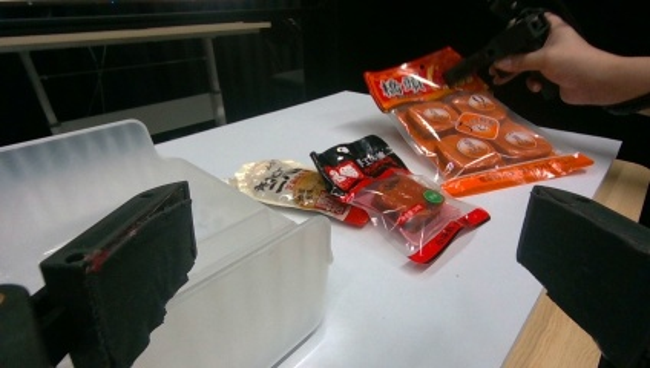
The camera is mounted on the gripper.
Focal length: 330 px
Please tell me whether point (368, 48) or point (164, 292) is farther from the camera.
Point (368, 48)

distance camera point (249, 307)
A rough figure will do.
6in

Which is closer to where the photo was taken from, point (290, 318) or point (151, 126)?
Point (290, 318)

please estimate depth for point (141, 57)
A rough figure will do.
68in

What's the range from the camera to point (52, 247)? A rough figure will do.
11in

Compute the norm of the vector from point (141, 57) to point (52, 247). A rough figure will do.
71in

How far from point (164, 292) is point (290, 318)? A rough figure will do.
4in

